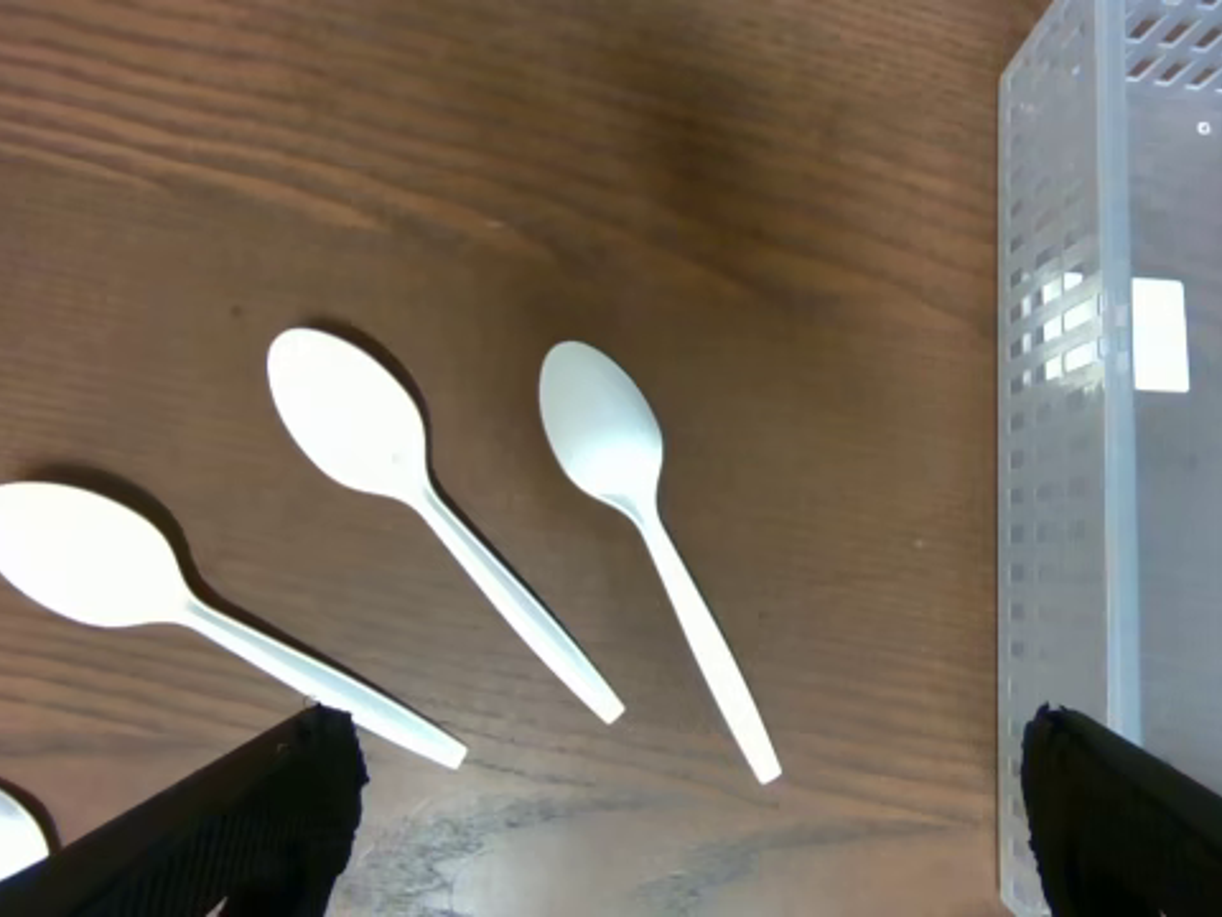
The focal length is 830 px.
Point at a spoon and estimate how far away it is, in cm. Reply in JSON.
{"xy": [602, 424], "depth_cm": 29.1}
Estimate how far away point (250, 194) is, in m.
0.292
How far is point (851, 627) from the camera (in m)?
0.299
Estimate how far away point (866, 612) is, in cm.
30.1
